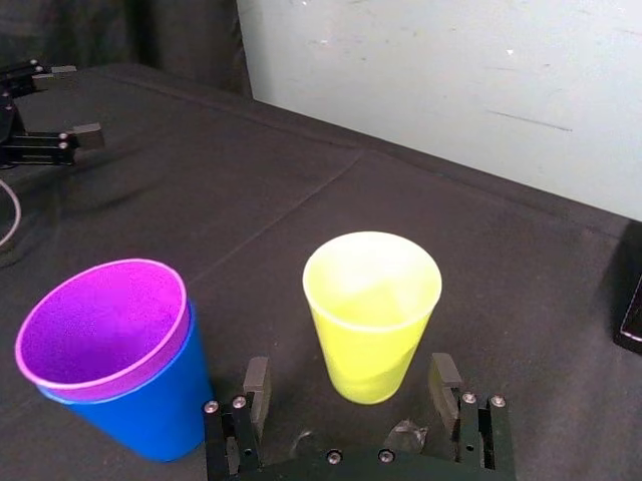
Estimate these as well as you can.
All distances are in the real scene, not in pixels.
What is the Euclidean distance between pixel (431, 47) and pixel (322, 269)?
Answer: Best guess: 56.9 centimeters.
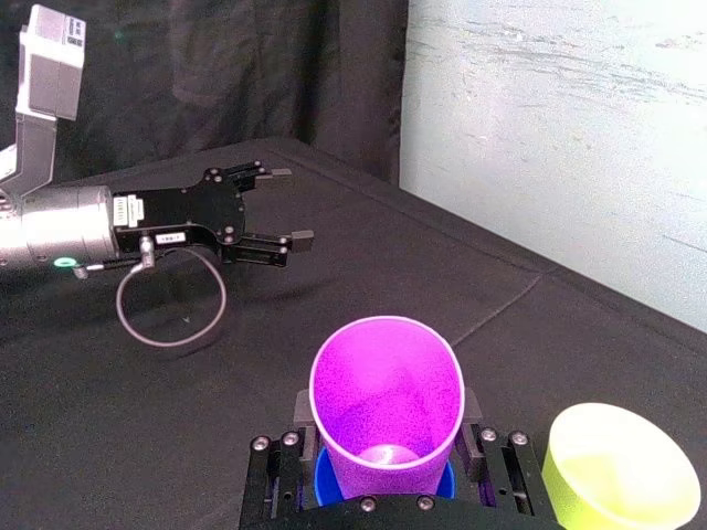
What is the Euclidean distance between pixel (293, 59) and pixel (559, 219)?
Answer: Best guess: 54.3 centimeters.
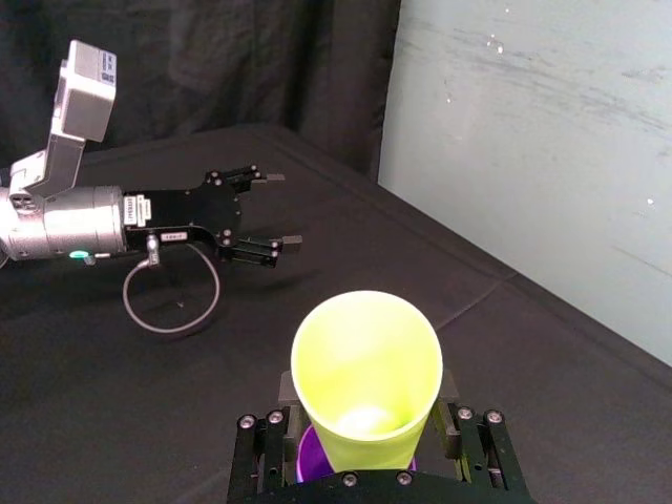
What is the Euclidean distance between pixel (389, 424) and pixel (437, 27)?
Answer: Best guess: 80.7 centimeters.
